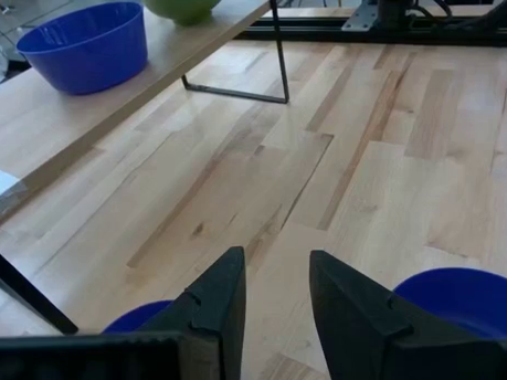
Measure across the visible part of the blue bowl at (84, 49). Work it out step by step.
Actual span ~ 9.7 cm
Opposite edges: (35, 68), (144, 32)
Span in the image = sqrt((144 - 35)**2 + (68 - 32)**2) = 115 px
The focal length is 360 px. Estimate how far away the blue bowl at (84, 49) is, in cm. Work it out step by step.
Distance from the camera = focal length * actual span / span in the image = 360 * 9.7 / 115 = 30.4 cm
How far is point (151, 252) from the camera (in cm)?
36.9
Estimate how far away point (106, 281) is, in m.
0.35
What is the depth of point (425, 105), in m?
0.49
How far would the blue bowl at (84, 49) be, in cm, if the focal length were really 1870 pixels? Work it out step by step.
Distance from the camera = focal length * actual span / span in the image = 1870 * 9.7 / 115 = 157.7 cm
